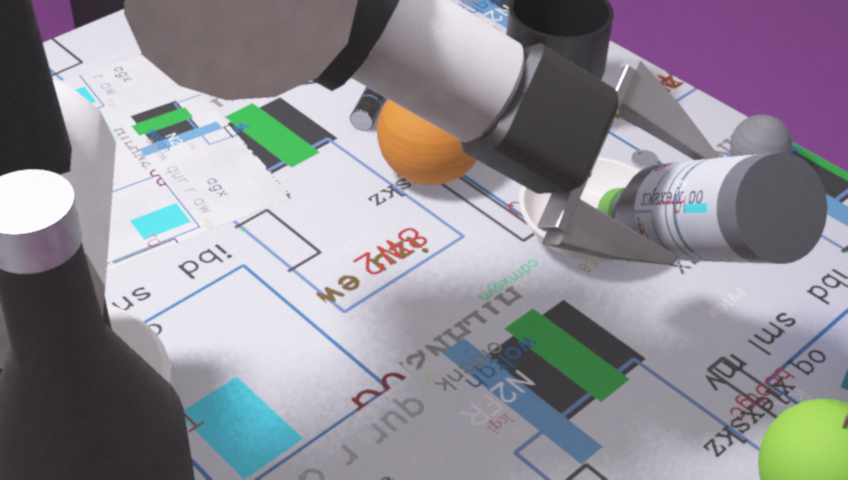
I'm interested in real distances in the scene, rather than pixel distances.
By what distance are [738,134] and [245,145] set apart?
0.348 meters

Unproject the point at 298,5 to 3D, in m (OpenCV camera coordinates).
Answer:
(-0.054, -0.100, 0.529)

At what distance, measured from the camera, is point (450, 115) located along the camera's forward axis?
58.8 centimetres

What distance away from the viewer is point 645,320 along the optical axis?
2.527ft

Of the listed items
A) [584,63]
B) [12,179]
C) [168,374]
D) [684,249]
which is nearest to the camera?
[12,179]

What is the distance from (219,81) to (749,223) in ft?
0.830

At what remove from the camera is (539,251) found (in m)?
0.814

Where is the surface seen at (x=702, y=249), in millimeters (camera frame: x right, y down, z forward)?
(139, 5, 615)

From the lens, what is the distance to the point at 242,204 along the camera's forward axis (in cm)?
83.9

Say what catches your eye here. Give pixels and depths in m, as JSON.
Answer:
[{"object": "bottle", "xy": [726, 208], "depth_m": 0.581}]

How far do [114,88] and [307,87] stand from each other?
145mm

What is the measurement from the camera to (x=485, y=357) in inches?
29.28

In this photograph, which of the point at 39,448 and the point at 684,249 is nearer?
the point at 39,448

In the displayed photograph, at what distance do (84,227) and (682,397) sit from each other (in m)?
0.362

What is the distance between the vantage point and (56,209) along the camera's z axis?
1.249 feet

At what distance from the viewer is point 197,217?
0.828 m

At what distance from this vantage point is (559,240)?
61.6 cm

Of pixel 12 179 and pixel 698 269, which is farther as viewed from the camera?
pixel 698 269
